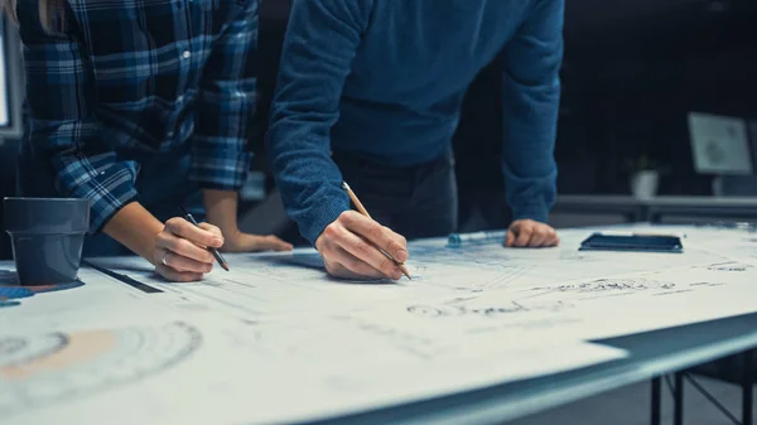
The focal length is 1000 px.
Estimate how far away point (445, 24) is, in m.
1.424
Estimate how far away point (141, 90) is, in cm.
133.1
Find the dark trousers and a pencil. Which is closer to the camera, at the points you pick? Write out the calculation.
Dark trousers: at (405, 194), depth ≈ 175.7 cm
Pencil: at (367, 215), depth ≈ 117.0 cm
Depths: 117.0 < 175.7
Closer: pencil
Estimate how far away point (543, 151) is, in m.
1.650
